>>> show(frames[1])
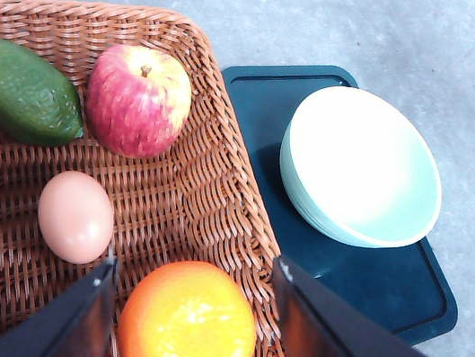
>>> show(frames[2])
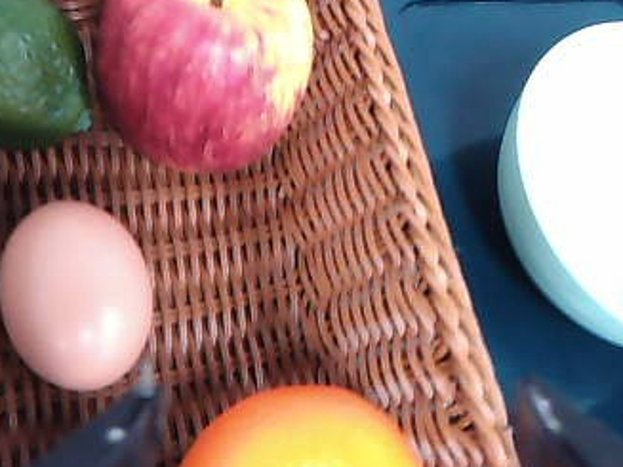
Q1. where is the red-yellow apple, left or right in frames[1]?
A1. left

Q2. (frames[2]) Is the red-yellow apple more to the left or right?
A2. left

